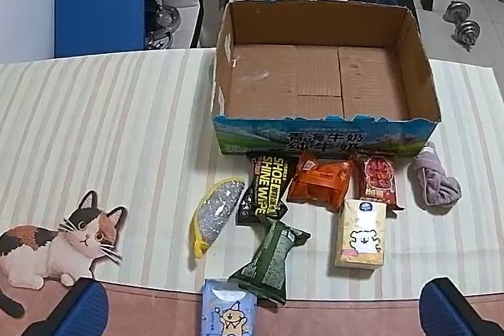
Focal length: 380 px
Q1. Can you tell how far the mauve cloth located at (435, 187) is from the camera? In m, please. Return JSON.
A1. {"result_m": 0.527}

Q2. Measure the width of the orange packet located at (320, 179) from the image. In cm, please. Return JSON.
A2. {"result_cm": 8.2}

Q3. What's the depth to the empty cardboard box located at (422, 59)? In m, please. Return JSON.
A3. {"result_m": 0.553}

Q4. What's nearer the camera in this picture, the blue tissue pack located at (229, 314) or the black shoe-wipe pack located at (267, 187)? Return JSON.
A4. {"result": "blue tissue pack"}

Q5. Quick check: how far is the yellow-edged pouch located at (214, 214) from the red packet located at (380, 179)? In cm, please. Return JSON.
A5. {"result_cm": 24.4}

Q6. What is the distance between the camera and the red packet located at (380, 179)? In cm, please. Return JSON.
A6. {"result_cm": 53.9}

